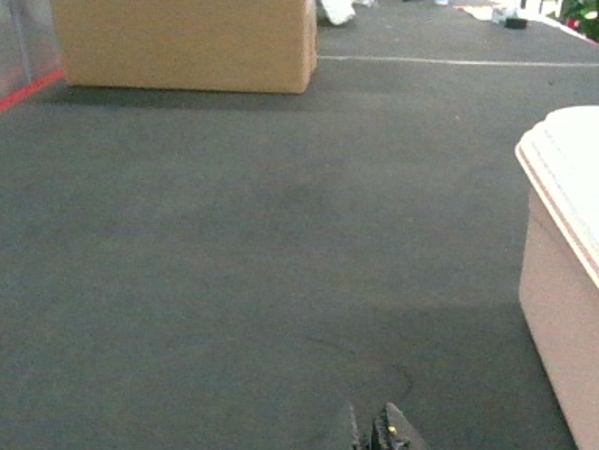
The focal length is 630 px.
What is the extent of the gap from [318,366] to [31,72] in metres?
1.078

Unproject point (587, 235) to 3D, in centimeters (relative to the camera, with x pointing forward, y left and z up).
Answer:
(32.4, -14.9, -0.5)

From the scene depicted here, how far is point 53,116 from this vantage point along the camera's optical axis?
1.067m

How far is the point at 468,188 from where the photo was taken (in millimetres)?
793

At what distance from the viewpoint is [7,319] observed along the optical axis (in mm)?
520

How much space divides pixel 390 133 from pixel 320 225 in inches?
13.98

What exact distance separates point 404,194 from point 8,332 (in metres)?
0.464

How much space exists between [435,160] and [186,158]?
1.128 feet

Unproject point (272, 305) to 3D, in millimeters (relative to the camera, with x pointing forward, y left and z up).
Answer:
(538, 23, -69)

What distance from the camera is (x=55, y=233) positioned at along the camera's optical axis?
67.1 cm

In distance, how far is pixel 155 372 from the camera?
456mm

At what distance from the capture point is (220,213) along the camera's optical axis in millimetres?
718

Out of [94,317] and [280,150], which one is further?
[280,150]

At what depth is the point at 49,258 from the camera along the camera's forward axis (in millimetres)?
618

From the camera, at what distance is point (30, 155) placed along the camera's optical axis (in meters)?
0.896

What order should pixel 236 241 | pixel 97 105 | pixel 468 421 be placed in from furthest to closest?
pixel 97 105
pixel 236 241
pixel 468 421

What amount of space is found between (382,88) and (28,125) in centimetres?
64.5

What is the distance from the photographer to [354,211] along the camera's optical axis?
724 millimetres

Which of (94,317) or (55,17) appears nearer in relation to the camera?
(94,317)

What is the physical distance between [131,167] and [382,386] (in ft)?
1.748

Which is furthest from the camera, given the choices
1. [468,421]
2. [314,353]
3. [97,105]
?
[97,105]

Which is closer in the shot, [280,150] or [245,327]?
[245,327]

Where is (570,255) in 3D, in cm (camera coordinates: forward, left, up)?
(37.4, -16.2, -1.8)
